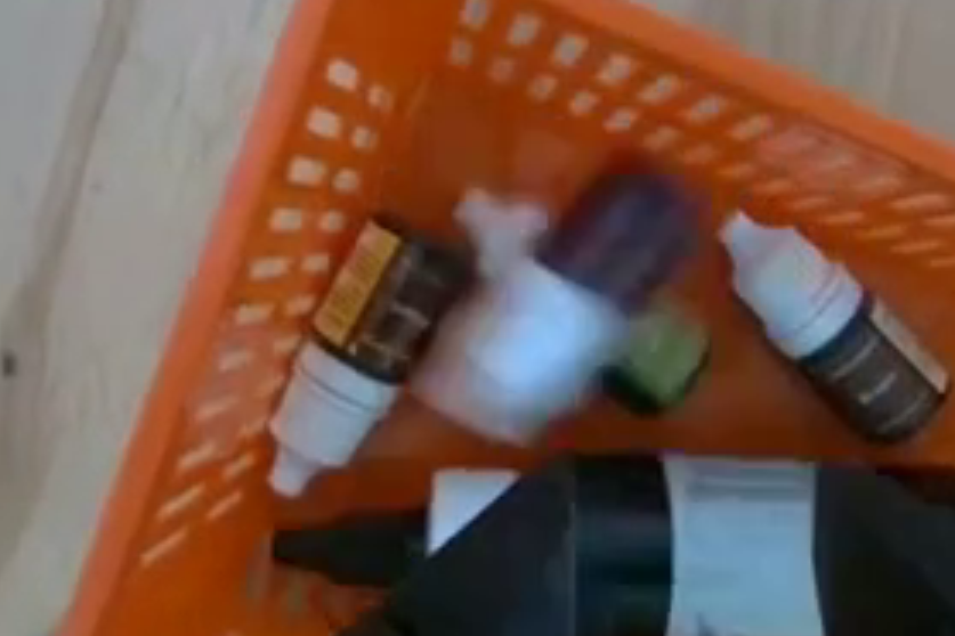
The orange crate has a depth from the camera of 7.0 inches.
The estimated depth of the white cap at (799,292) from the camera is 7.3 inches.
Edge to edge, the white cap at (799,292) spans 0.6 inches.
